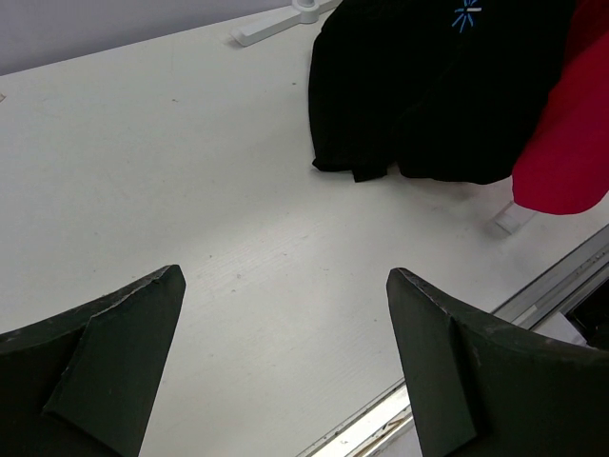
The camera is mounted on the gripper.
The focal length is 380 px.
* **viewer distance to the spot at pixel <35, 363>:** 7 cm
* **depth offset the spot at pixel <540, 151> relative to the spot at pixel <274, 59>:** -26 cm
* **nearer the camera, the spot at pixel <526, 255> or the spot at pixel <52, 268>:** the spot at pixel <52, 268>
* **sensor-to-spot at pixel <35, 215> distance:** 48 cm
